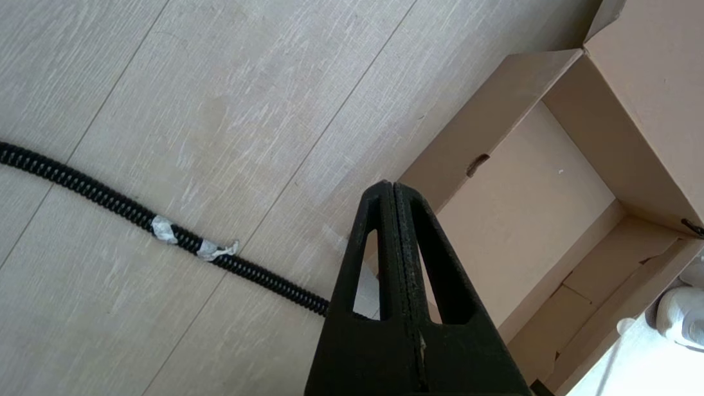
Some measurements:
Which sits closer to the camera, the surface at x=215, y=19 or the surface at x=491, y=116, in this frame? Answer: The surface at x=215, y=19
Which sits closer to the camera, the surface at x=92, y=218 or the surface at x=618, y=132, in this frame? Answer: The surface at x=92, y=218
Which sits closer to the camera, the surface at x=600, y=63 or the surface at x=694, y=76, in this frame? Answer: The surface at x=600, y=63
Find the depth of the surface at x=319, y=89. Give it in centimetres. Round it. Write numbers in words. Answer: Thirty-seven centimetres
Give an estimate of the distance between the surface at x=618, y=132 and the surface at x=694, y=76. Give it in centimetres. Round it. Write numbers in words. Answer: Eleven centimetres
